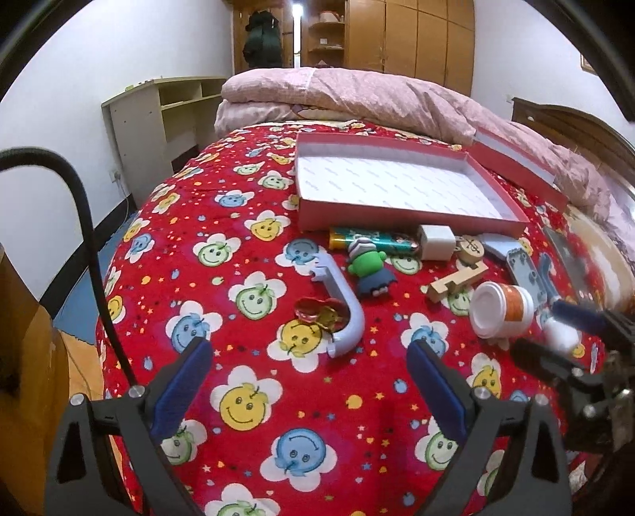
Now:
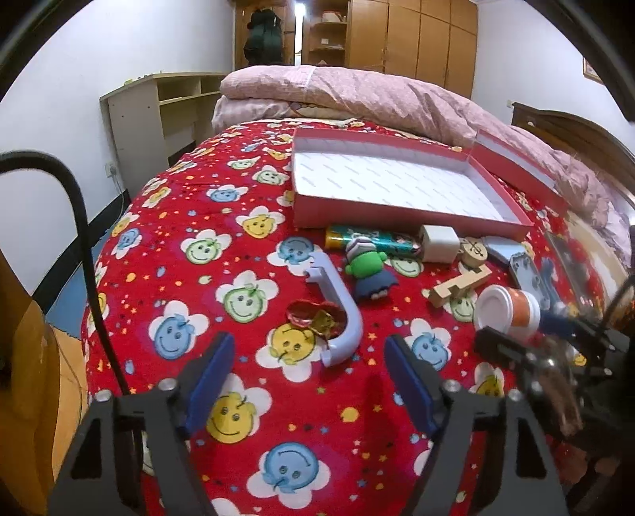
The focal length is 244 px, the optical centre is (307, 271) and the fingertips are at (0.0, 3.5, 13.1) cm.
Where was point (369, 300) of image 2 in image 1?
[370, 297]
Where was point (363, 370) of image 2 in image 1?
[366, 360]
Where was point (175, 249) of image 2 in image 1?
[187, 252]
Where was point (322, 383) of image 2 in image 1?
[328, 373]
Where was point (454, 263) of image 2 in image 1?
[451, 260]
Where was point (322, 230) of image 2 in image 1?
[326, 232]
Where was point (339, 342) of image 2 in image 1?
[343, 335]
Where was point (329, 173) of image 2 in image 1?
[331, 176]
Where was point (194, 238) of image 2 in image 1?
[205, 242]
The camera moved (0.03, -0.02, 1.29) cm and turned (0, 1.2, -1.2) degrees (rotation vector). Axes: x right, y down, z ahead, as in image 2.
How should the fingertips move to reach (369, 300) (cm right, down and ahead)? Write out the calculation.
In image 1: (370, 297)
Lens distortion: small
Corrected for the turn = (370, 297) rotated by (0, -1.2, 1.2) degrees = (364, 298)
Parallax in x = 364 − 369 = -5 px, too small to triangulate
Depth by eye ≈ 15.7 cm
Right of the camera = (x − centre x) × depth ÷ focal length = (369 − 307) × 15.7 ÷ 244 = 4.0 cm
Down from the camera = (y − centre y) × depth ÷ focal length = (300 − 271) × 15.7 ÷ 244 = 1.9 cm
From the fingertips = (right, down, depth) − fingertips = (4.0, 1.9, 15.7) − (0.0, 3.5, 13.1) = (4.0, -1.6, 2.6) cm
Would the fingertips close on that exact spot? no
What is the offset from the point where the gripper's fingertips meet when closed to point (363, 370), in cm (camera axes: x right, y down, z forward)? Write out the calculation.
In image 1: (366, 360)
Lens distortion: small
Corrected for the turn = (366, 360) rotated by (0, -1.2, 1.2) degrees = (359, 361)
Parallax in y = 361 − 370 = -9 px, too small to triangulate
Depth by eye ≈ 12.7 cm
Right of the camera ≈ 3.2 cm
Down from the camera ≈ 5.6 cm
From the fingertips = (right, down, depth) − fingertips = (3.2, 5.6, 12.7) − (0.0, 3.5, 13.1) = (3.2, 2.1, -0.4) cm
Would the fingertips close on that exact spot? no
